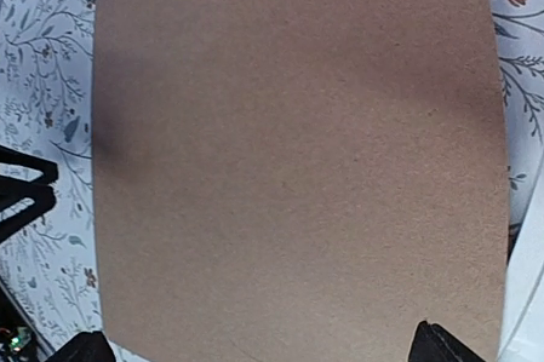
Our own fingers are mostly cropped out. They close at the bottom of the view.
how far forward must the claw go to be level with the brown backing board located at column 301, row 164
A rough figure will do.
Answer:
Roughly 121 mm
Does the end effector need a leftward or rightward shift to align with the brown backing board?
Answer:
Right
